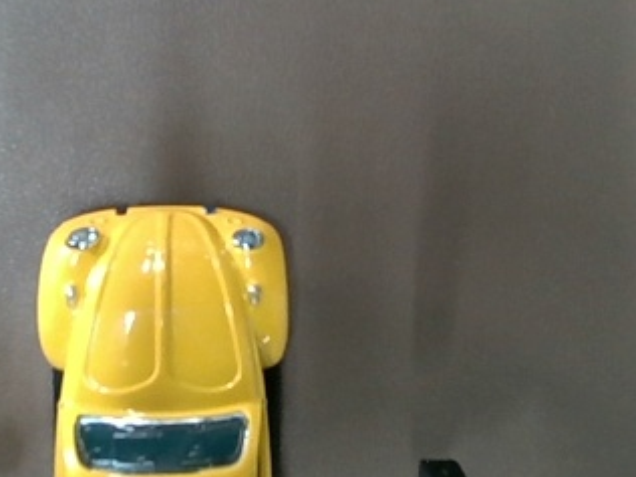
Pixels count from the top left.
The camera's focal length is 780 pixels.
Need depth of the spot at pixel [449, 121] from the camera. (Unit: centimetres)
17.0
Is the distance from the camera to the spot at pixel [67, 395] greater than the distance to the spot at pixel [256, 9]? Answer yes or no.
no
How far would I have to move to get from the yellow beetle car at [168, 445] to the spot at pixel [256, 9] in a straight line in centimetres?
8.8
How big is the depth gap between the spot at pixel [592, 141] and the spot at pixel [451, 475] in centimetres?
2.7
For the log: distance between the spot at pixel [67, 395] and the spot at pixel [296, 266] in centimetres?
5.5
